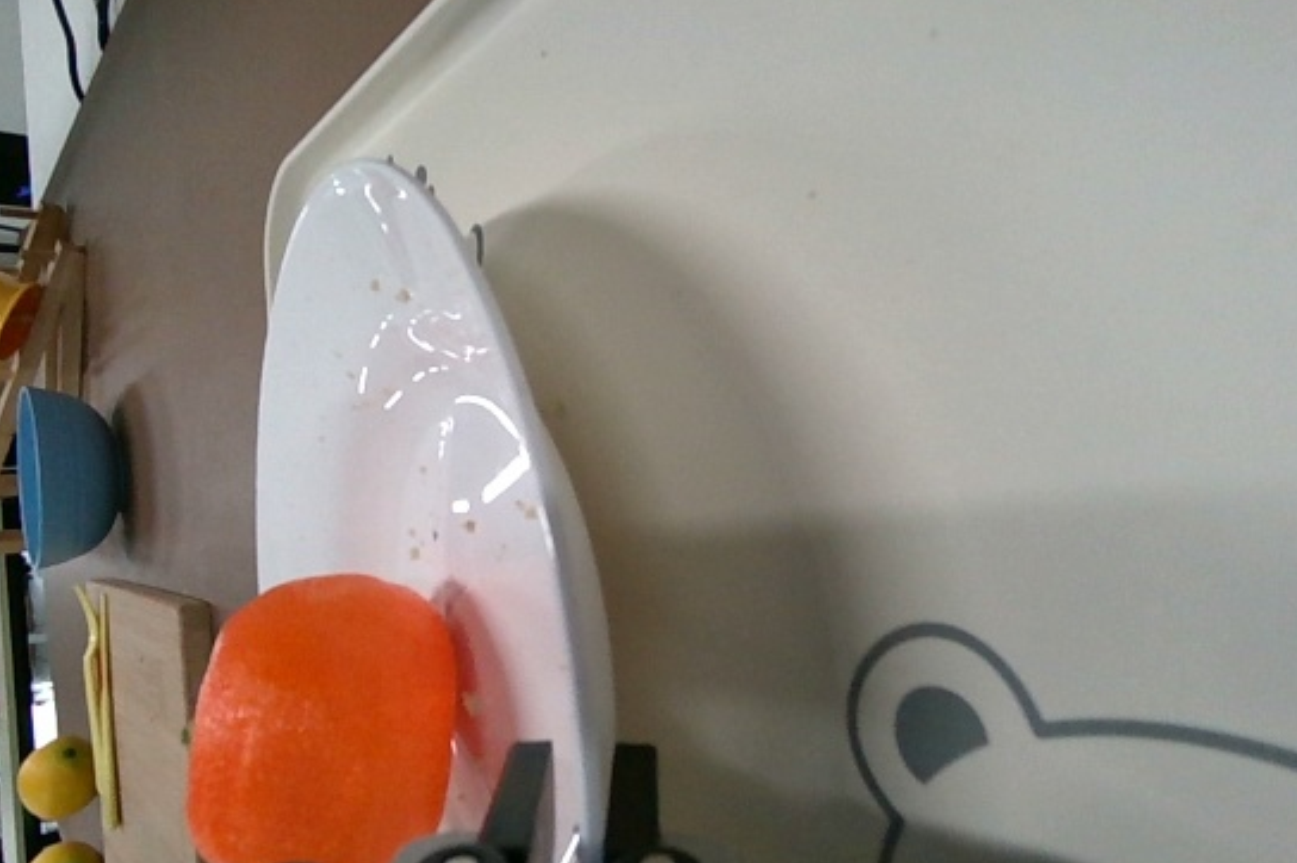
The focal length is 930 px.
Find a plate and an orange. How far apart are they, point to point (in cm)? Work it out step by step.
Plate: pixel (408, 463), depth ≈ 23.8 cm
Orange: pixel (330, 694), depth ≈ 18.5 cm
Gap in the image plane ≈ 4.7 cm
Depth gap = 23.8 - 18.5 = 5.3 cm
Total distance = sqrt(gap in the image plane^2 + depth gap^2) = sqrt(4.7^2 + 5.3^2) = 7.1 cm
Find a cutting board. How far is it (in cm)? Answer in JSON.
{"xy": [158, 630], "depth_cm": 52.8}
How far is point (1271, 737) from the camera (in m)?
0.106
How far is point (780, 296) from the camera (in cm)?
16.3
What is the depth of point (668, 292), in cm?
18.5
